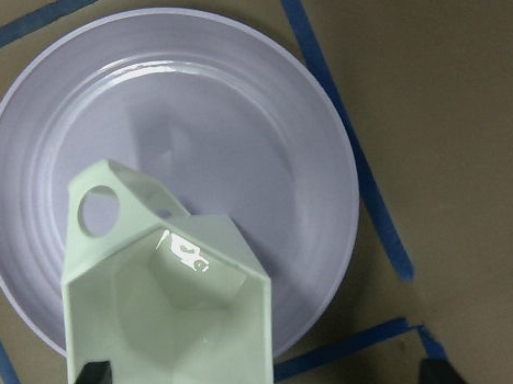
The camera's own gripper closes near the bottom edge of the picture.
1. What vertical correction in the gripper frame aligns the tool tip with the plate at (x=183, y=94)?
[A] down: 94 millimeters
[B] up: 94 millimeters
B
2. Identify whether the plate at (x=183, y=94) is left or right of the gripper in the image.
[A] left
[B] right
A
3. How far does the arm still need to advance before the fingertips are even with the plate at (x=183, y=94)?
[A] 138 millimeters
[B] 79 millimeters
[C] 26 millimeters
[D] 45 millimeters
A
